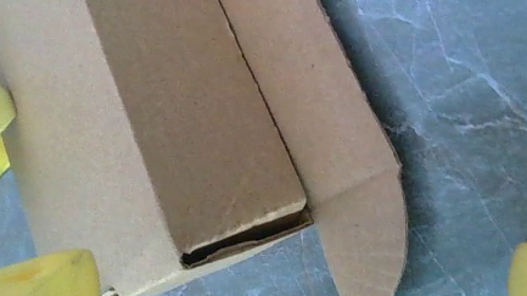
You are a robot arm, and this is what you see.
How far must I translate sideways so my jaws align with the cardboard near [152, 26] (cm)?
Just about 4.0 cm left.
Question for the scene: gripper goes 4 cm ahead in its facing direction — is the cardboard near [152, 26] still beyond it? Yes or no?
Yes
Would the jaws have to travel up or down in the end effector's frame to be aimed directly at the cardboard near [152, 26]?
The gripper should go up.
